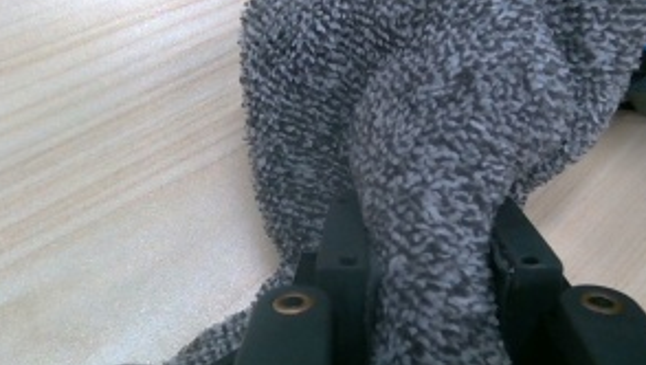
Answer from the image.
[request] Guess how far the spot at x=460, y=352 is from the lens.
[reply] roughly 0.064 metres
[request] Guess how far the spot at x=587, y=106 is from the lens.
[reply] roughly 0.090 metres
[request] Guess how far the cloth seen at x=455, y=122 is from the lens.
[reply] roughly 0.080 metres
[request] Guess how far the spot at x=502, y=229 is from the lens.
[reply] roughly 0.079 metres
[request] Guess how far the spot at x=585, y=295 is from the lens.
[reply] roughly 0.066 metres
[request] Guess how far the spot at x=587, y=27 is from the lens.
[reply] roughly 0.090 metres
